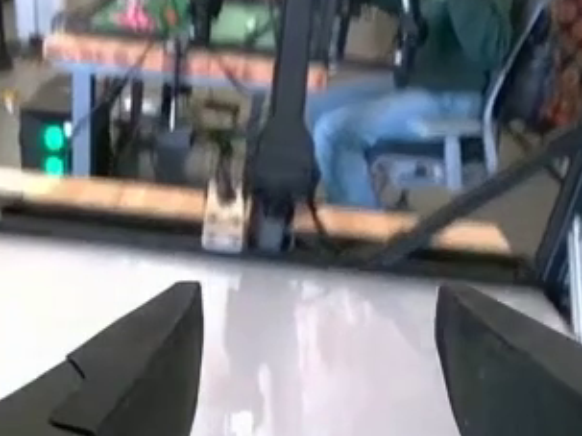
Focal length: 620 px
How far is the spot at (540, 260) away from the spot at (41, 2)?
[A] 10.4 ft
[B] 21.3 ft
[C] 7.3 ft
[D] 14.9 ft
D
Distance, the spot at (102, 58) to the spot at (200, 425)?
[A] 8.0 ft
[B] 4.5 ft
B
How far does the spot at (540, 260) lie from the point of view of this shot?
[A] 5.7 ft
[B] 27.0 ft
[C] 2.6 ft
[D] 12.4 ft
C
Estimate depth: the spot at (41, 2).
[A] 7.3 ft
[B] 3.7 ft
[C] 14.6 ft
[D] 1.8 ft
C
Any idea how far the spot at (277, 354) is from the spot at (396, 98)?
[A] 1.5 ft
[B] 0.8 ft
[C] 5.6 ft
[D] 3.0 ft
C
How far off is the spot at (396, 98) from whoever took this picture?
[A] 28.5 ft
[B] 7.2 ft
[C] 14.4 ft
B
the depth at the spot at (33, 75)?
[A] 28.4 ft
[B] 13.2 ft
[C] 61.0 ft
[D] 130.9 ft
B
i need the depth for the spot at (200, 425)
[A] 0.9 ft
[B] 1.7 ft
B
